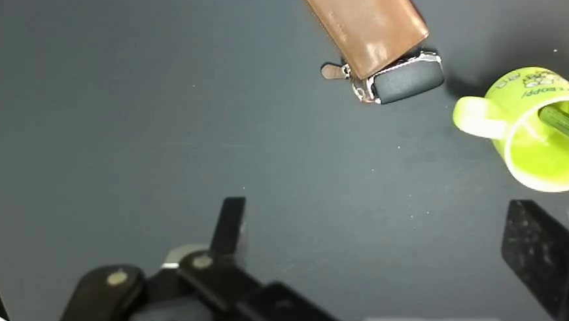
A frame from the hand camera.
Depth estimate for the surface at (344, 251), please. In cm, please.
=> 58.5
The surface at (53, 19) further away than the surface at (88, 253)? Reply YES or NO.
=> NO
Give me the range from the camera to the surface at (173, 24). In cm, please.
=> 48.8
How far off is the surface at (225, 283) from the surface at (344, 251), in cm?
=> 49.2
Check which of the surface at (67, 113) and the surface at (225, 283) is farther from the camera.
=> surface at (67, 113)
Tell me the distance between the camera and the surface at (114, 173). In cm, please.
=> 57.7
